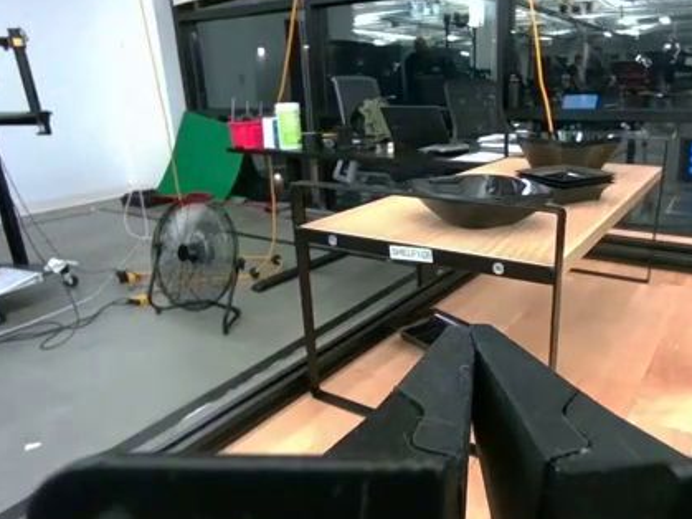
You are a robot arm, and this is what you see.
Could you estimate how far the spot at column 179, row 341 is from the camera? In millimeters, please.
2671
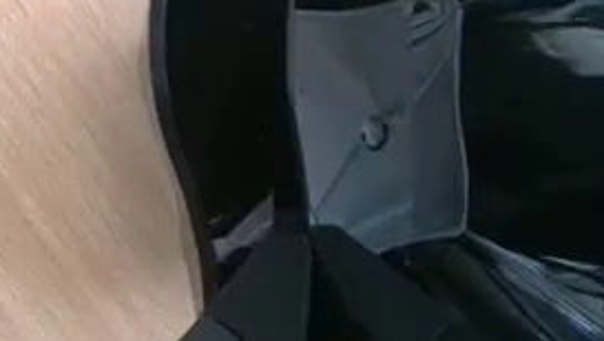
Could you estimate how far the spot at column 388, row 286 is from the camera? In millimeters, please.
85
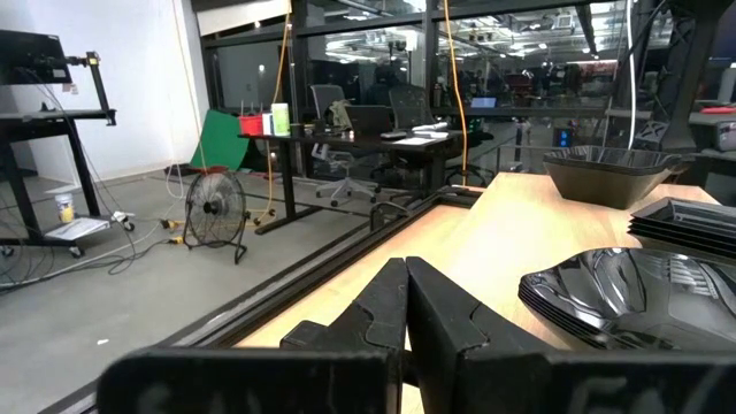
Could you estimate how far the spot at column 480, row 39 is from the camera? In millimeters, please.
3603
